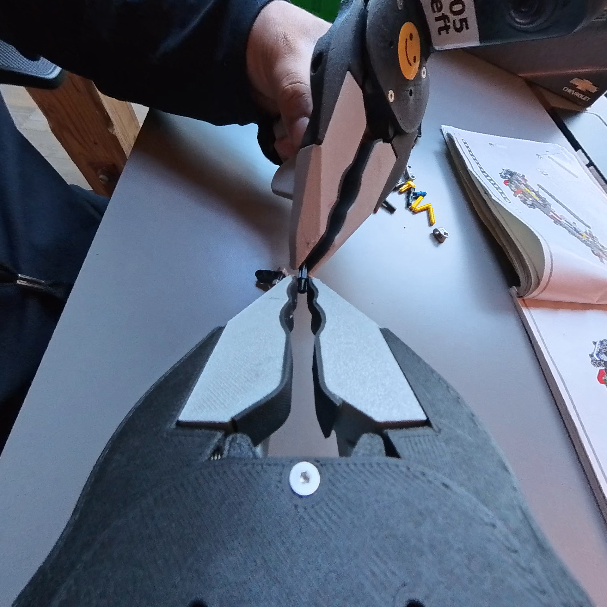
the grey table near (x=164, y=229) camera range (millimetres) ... 215
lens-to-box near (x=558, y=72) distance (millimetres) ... 439
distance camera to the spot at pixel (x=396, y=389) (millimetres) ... 73
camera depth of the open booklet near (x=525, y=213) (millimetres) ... 257
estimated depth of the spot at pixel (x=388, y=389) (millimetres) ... 73
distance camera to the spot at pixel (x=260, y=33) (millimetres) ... 170
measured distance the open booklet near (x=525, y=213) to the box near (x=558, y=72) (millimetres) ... 416
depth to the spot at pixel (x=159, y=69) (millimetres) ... 203
